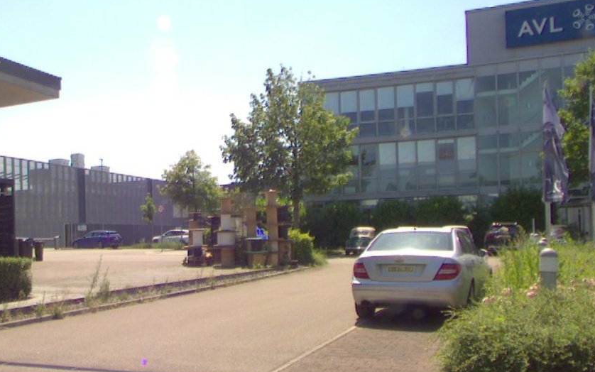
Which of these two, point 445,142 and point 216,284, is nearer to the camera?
point 216,284

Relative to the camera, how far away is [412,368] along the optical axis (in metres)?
7.52

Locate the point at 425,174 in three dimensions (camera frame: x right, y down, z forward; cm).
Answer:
(803, -66, 4850)

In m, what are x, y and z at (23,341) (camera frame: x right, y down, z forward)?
(-3.79, 2.08, 9.10)

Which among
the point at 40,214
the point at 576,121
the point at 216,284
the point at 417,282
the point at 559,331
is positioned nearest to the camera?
the point at 559,331

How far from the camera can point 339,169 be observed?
41642 millimetres

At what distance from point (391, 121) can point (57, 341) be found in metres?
41.4

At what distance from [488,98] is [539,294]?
138 ft

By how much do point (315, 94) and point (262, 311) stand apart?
100 feet

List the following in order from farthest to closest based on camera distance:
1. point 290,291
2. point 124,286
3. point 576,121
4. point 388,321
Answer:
point 576,121, point 290,291, point 124,286, point 388,321

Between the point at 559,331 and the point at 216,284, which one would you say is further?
the point at 216,284

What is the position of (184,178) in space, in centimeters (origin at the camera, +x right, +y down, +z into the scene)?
(-782, -54, 4825)

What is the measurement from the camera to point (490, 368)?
6417 millimetres

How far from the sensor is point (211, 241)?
30.3 m

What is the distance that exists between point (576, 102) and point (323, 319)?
31235 mm

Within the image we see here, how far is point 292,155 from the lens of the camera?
133 ft

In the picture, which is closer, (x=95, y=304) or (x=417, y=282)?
(x=417, y=282)

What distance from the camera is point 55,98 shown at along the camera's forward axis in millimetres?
17324

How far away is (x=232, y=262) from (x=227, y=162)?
48.0ft

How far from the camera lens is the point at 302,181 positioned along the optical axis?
40602 mm

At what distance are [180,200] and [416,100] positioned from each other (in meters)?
16.8

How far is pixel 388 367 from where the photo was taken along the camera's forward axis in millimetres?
7636

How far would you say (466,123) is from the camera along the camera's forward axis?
1902 inches
